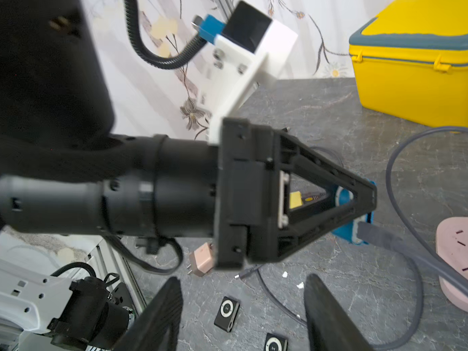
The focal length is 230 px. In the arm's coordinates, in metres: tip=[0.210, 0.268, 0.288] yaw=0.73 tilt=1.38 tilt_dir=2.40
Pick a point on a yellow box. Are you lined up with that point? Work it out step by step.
Yellow box: at (439, 52)
Where the gripper would land, going straight down: below the image
Gap right in the image ≈ 0.252 m
Gap up in the image ≈ 0.300 m
Image right, in the arm's axes = (cos(yaw), sin(yaw)) = (cos(0.73), sin(0.73)) = (0.745, 0.667)
Image up, in the arm's axes = (-sin(yaw), cos(yaw)) = (-0.667, 0.745)
Move = gap right · image right + gap up · image up = 0.252 · (0.745, 0.667) + 0.300 · (-0.667, 0.745) = (-0.012, 0.392) m
Goal = tip + move = (0.210, 0.268) + (-0.012, 0.392) = (0.198, 0.660) m
Length of the move = √((-0.012)² + 0.392²) = 0.392 m
Lined up (within 0.02 m)? 0.392 ≥ 0.02, so no
